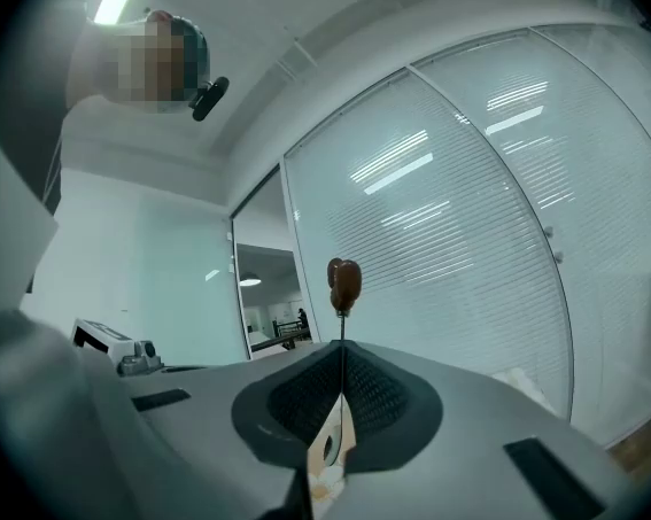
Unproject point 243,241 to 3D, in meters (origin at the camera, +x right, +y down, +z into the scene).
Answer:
(-0.893, -0.195, 1.816)

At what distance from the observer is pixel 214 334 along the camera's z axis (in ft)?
4.099

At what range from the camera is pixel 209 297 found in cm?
132.6

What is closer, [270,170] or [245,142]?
[270,170]

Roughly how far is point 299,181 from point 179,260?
117.0cm

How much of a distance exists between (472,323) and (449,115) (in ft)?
2.933

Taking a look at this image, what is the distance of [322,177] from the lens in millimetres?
966

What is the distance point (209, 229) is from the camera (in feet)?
4.926

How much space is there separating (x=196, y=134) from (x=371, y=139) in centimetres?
214.4

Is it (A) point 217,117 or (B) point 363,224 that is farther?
(A) point 217,117

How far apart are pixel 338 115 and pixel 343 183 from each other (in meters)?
0.547

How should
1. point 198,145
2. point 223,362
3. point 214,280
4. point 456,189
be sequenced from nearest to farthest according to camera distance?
point 456,189, point 223,362, point 214,280, point 198,145

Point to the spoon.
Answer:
[342,285]

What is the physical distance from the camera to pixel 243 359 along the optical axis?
4.374 feet

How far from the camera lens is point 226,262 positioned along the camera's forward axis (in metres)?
1.541

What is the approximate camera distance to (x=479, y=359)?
0.443 m

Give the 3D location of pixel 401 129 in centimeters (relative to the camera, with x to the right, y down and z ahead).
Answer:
(36.4, -64.6, 67.8)

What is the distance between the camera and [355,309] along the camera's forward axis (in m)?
0.778
